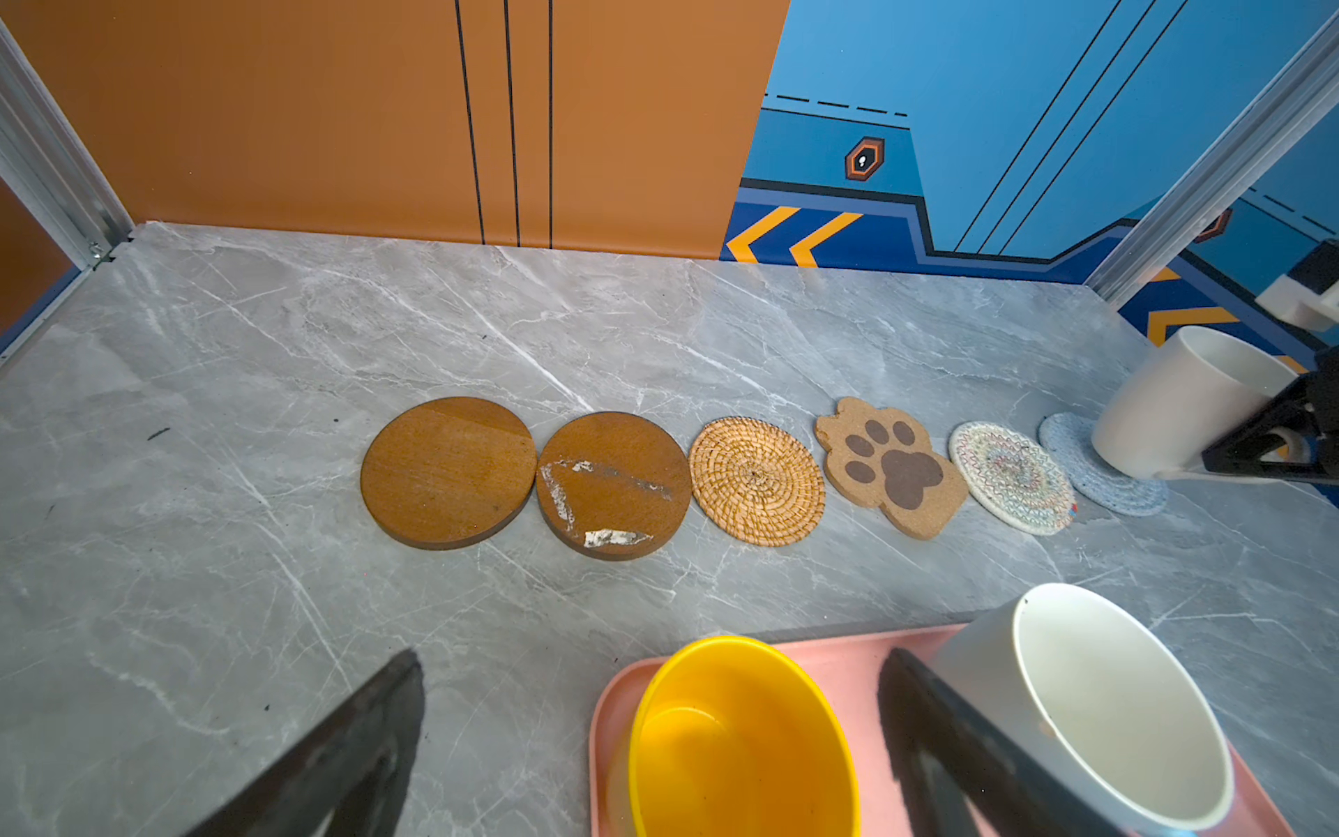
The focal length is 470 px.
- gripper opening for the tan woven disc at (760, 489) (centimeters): 10.5
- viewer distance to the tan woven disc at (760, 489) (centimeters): 35.0
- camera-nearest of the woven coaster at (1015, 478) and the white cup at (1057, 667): white cup
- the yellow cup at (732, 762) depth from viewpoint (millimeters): 235
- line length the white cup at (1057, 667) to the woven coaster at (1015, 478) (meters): 0.204
